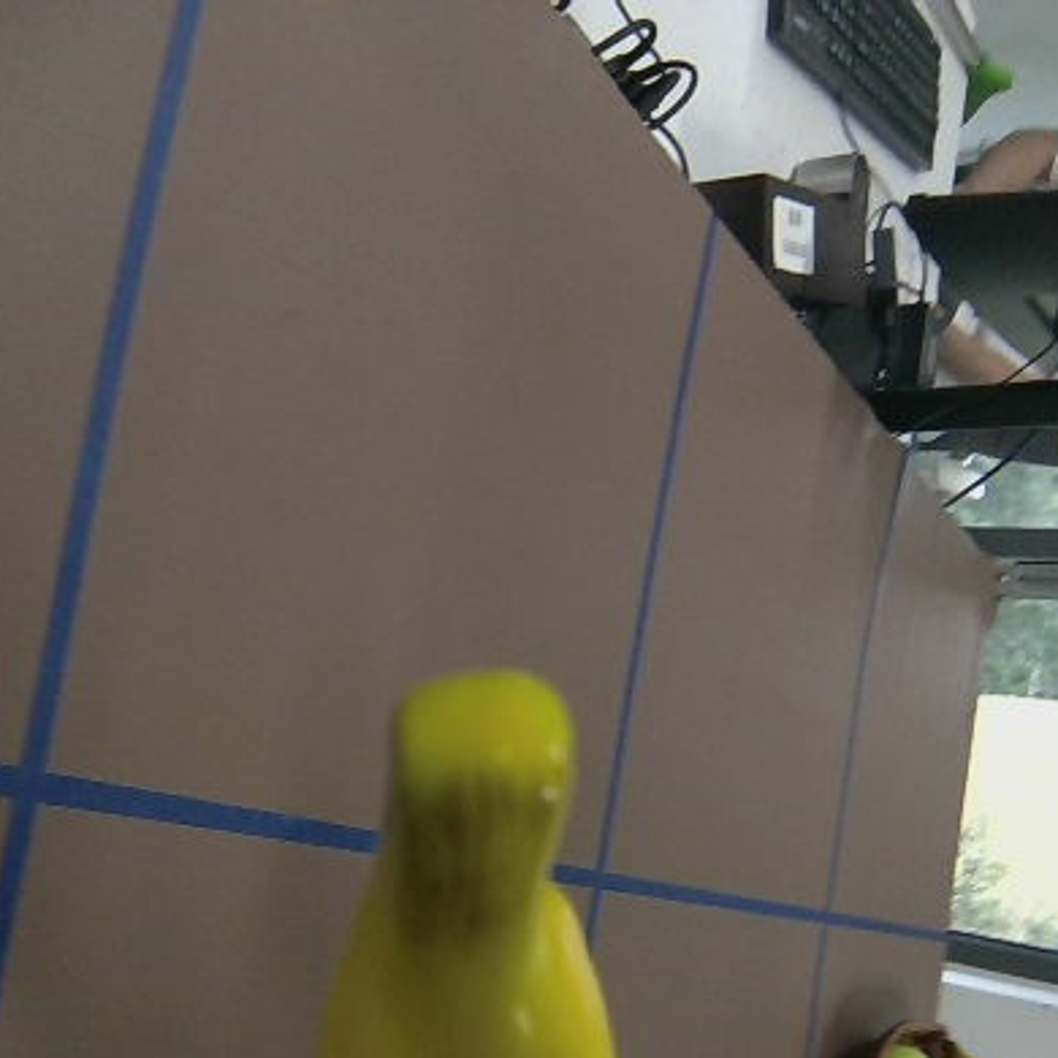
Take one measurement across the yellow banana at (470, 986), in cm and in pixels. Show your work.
True size: about 3.1 cm
Edge pixels: (335, 986), (598, 986)
Size in pixels = 598 - 335 = 263 px
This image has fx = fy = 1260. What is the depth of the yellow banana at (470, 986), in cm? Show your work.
Depth = focal length * true size / size in pixels = 1260 * 3.1 / 263 = 14.9 cm
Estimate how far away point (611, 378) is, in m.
0.657
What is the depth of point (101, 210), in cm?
39.6
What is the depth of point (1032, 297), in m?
1.025
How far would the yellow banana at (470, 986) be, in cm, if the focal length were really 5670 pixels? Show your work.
Depth = focal length * true size / size in pixels = 5670 * 3.1 / 263 = 66.8 cm
